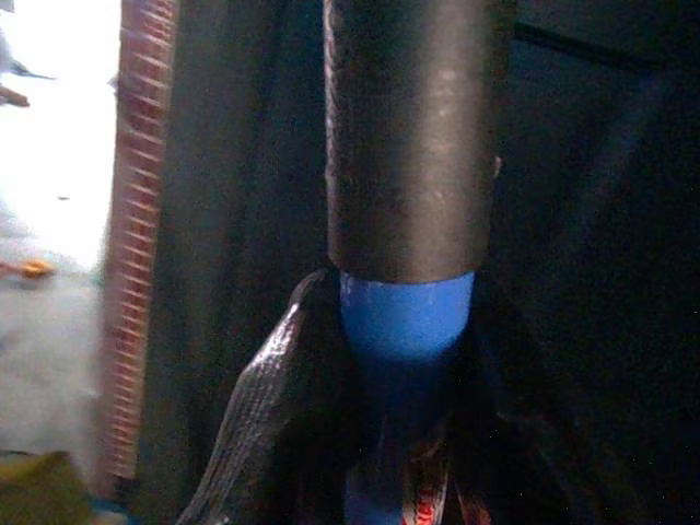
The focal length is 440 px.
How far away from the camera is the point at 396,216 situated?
2.25 inches

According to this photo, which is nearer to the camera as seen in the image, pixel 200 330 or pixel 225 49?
pixel 225 49

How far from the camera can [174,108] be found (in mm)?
455

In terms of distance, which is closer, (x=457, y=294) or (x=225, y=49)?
(x=457, y=294)

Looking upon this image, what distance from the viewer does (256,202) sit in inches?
20.02

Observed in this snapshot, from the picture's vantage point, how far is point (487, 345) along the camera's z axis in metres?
0.066

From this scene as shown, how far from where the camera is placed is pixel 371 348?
0.213 ft

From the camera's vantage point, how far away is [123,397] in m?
0.595

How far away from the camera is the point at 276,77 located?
459mm

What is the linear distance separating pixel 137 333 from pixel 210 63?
0.336 metres

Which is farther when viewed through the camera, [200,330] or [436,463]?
[200,330]

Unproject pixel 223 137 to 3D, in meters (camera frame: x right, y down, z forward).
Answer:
(-0.138, -0.130, 0.481)

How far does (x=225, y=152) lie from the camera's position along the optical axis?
488 millimetres

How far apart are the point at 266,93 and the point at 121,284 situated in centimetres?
27.7

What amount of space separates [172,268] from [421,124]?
1.741 feet

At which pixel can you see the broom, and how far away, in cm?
[407,327], 6.3 cm

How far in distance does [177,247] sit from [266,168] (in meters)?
0.144

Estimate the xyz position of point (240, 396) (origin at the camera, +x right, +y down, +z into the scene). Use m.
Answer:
(-0.015, 0.019, 0.061)
